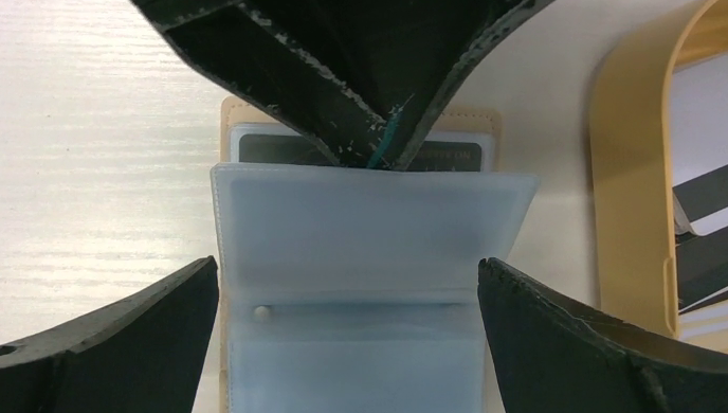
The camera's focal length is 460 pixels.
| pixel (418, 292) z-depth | 7 inches |
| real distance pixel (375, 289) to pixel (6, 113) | 6 inches |
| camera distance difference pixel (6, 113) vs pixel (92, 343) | 3 inches |
